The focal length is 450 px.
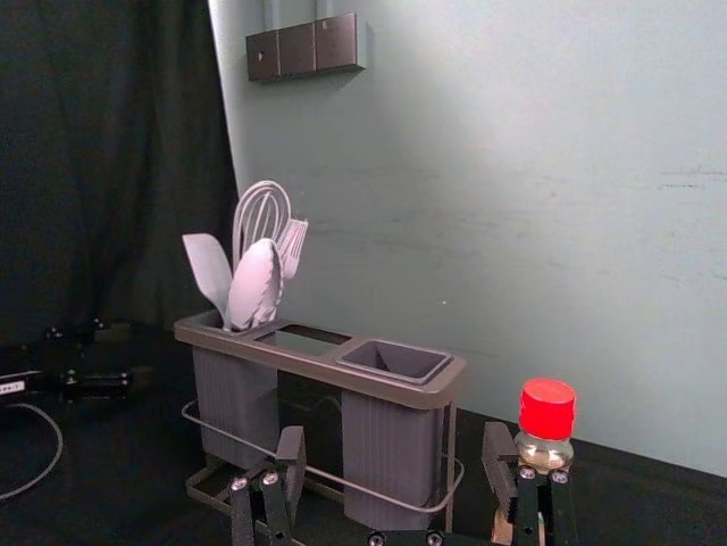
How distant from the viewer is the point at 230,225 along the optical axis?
0.968 m

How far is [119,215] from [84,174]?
9.7 centimetres

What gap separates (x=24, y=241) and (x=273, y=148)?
49.2cm

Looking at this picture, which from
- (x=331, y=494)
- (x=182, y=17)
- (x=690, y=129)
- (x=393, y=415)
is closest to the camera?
(x=393, y=415)

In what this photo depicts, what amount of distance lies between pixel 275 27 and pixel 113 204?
1.558 ft

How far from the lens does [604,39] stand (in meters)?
0.638

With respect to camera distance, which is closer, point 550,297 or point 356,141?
point 550,297

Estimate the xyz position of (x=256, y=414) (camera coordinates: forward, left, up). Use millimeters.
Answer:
(368, 88, -116)

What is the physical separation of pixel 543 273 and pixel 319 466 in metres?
0.493

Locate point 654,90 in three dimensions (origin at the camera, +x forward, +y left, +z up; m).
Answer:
(0.621, -0.410, 0.258)

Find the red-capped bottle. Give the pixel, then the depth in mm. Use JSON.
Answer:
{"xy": [546, 423], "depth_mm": 250}

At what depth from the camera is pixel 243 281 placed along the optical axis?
12.95 inches

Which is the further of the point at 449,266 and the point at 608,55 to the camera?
the point at 449,266

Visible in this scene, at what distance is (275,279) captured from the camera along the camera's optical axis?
13.26 inches

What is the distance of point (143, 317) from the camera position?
95.0cm

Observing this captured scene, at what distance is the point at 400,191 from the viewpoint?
846 mm

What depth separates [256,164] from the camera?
100.7cm

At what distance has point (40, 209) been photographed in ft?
2.508
